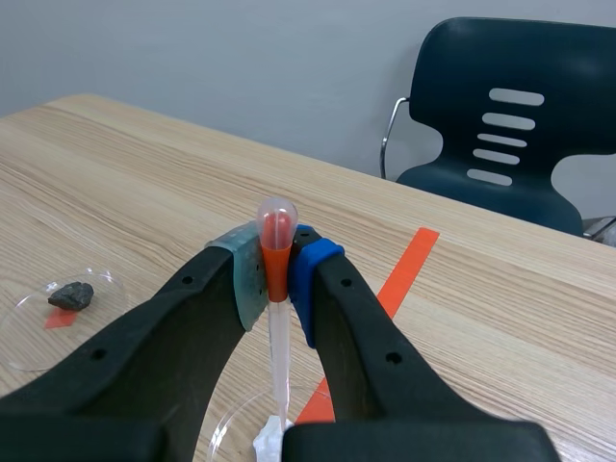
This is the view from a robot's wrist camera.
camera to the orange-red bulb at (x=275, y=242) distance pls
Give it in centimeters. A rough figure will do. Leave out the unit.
10

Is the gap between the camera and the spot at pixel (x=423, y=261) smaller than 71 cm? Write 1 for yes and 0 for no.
1

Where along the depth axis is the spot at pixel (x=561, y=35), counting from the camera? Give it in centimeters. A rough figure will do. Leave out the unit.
72

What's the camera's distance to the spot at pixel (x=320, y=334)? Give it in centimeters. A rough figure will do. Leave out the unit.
9

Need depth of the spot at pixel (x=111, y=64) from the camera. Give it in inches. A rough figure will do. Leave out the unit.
35

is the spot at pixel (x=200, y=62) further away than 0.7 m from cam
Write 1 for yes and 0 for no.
1

